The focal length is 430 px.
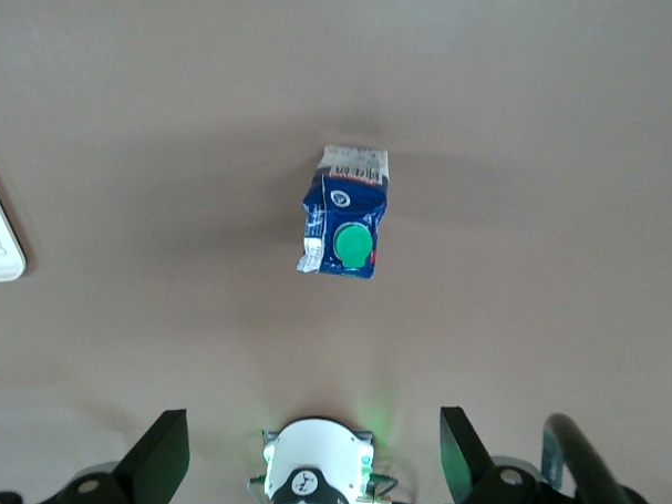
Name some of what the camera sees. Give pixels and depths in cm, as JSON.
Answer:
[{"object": "milk", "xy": [345, 212], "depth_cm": 34.7}]

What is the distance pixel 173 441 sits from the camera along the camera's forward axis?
0.445 ft

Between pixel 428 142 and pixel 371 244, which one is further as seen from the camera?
pixel 428 142

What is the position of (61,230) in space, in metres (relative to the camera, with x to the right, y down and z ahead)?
(-0.383, -0.029, 0.599)

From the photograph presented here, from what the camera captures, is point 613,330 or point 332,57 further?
point 613,330

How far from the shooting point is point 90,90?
20.30 inches

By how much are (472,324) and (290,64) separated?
0.418 meters

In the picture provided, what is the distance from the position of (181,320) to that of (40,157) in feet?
0.934

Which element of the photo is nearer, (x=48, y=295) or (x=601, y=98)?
(x=601, y=98)

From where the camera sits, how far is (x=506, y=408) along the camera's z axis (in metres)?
0.668

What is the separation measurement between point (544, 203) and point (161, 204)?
0.492 metres

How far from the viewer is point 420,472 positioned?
74.5 cm

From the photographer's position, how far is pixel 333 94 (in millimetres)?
496

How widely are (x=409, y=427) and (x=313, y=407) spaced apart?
161 mm

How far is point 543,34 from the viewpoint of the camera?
0.453 m

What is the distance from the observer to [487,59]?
1.531 ft

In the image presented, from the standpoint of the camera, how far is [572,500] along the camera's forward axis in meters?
0.099

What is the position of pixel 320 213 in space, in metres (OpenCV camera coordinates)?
(-0.012, -0.031, 0.341)
